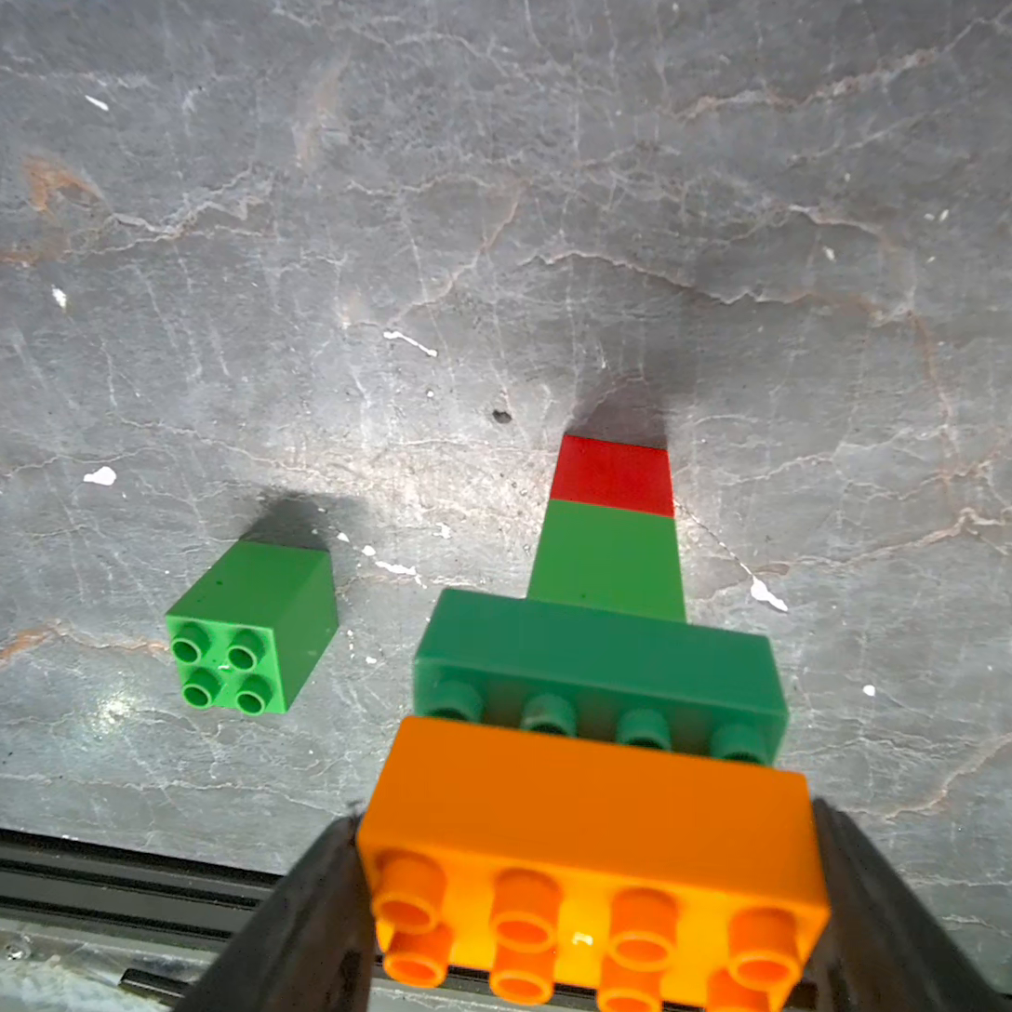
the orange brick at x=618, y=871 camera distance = 8.2 cm
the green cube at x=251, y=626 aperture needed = 4.8 cm
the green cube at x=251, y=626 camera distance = 17.8 cm
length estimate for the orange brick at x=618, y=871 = 6.2 cm
